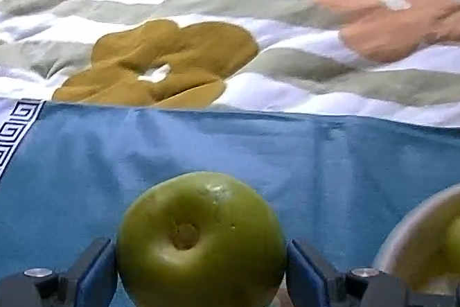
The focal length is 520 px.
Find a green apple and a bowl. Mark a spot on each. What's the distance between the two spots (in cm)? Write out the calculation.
Green apple: at (199, 243), depth ~ 12.8 cm
Bowl: at (411, 252), depth ~ 25.9 cm
Offset in the image plane ~ 12.2 cm
Depth offset = 25.9 - 12.8 = 13.1 cm
Total distance = sqrt(offset in the image plane**2 + depth offset**2) = sqrt(12.2**2 + 13.1**2) = 17.9 cm
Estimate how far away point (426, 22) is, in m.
0.760
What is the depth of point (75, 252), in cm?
31.4
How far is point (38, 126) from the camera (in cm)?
40.3
